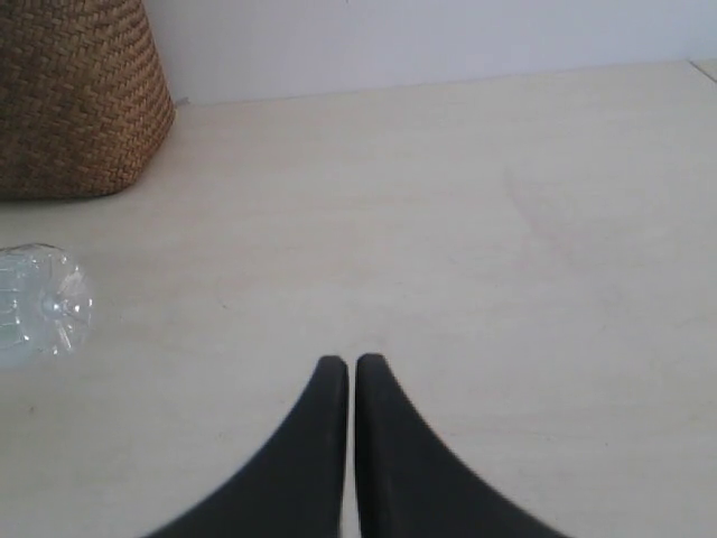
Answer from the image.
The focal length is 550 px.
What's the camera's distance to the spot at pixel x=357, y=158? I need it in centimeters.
51.0 centimeters
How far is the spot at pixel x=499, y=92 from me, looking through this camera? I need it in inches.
23.5 inches
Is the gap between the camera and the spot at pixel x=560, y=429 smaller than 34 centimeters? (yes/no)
Yes
